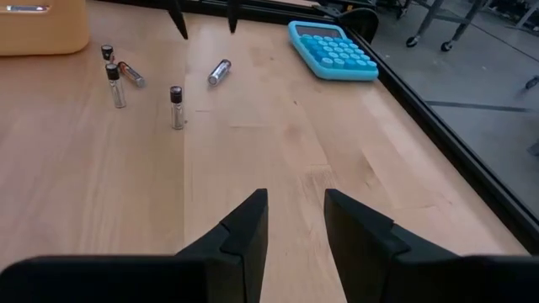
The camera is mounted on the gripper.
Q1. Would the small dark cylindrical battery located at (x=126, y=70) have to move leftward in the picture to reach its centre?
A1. No.

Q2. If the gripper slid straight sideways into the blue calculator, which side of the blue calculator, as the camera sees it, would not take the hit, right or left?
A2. Right.

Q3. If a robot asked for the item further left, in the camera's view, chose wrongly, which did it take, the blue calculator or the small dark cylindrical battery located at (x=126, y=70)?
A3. The blue calculator.

